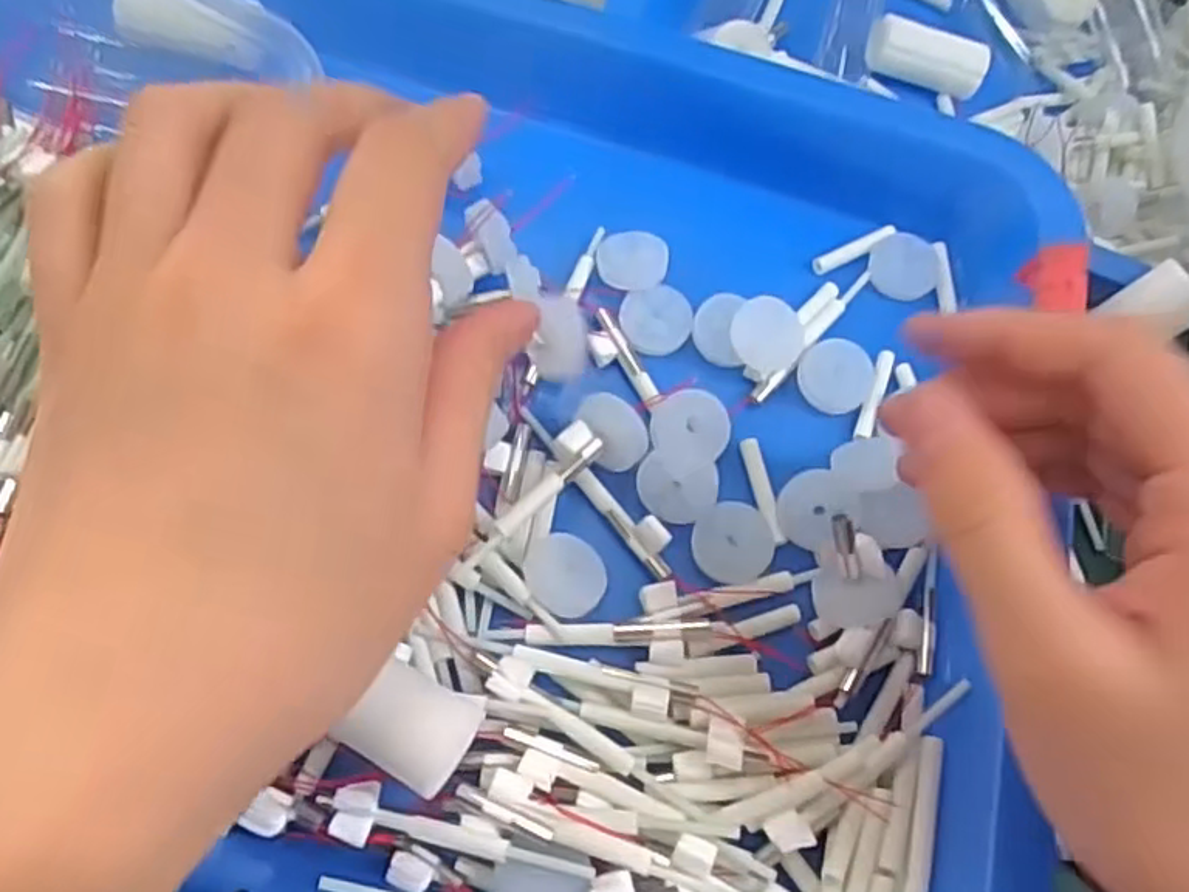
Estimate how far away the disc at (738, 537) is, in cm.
24.0
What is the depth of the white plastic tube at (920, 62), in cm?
33.3
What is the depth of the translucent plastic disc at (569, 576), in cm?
22.7
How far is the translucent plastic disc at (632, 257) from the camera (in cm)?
26.8
